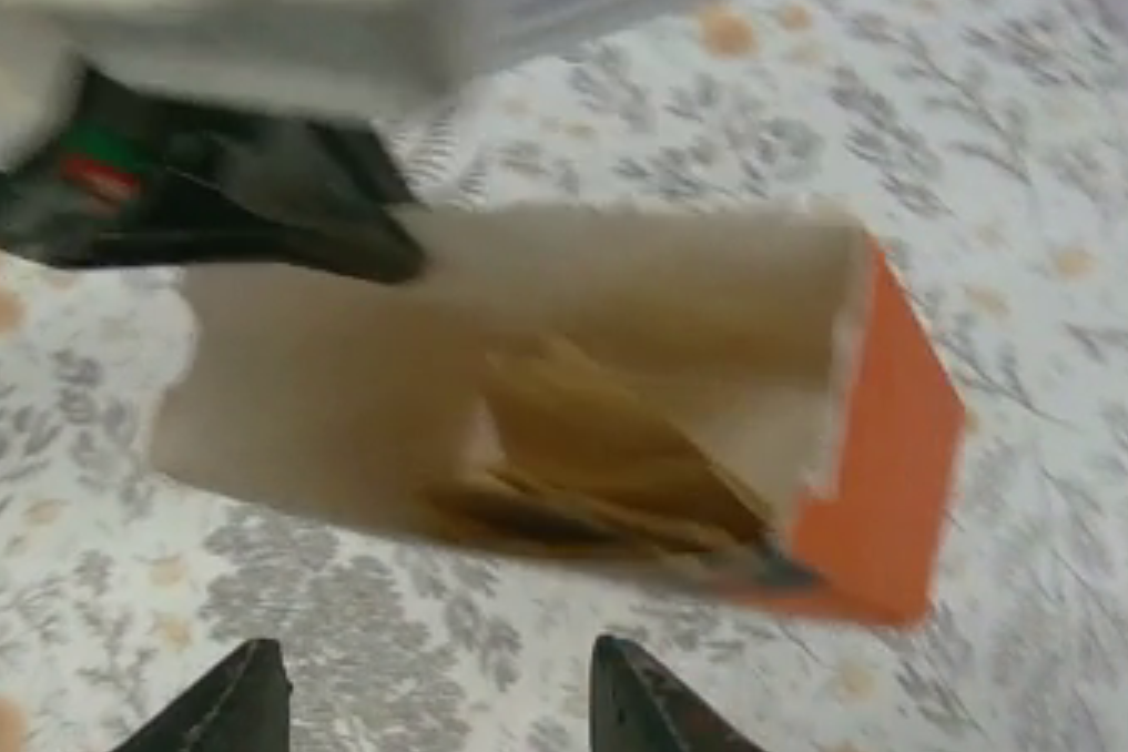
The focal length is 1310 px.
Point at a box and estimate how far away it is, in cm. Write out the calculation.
Location: (643, 394)
Edges: (183, 291), (958, 439)
Size in the image = √((958 - 183)² + (439 - 291)²) = 789 px
Actual size ≈ 16.0 cm
Distance = focal length × actual size / size in the image = 1310 × 16.0 / 789 = 26.6 cm
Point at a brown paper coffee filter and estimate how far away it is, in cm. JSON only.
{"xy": [600, 477], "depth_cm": 25.4}
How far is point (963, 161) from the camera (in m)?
0.65
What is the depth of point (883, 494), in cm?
23.9
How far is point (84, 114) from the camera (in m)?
0.15
